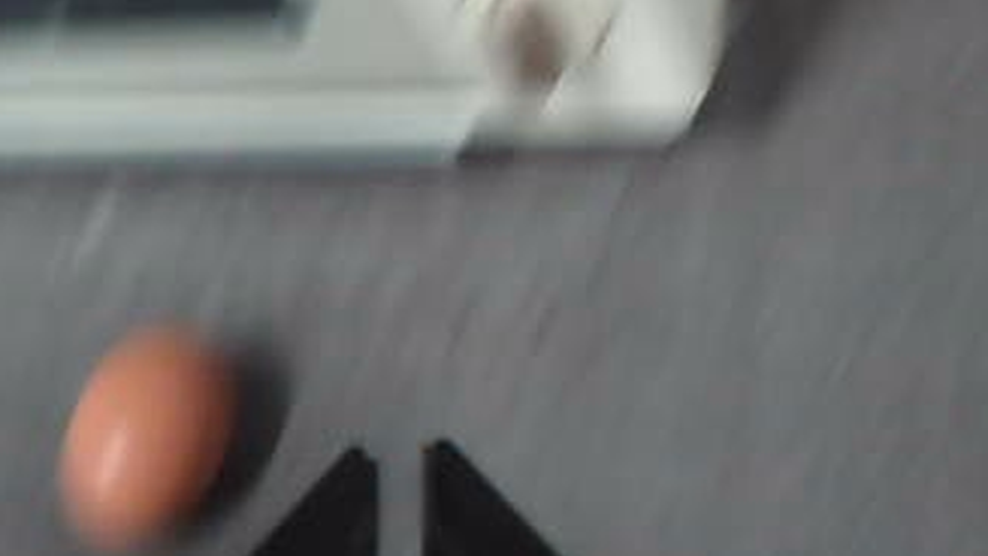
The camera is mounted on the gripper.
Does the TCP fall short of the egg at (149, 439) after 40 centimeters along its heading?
no
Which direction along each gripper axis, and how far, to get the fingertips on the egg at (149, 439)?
left 6.3 centimeters, then down 12.3 centimeters, then forward 19.8 centimeters
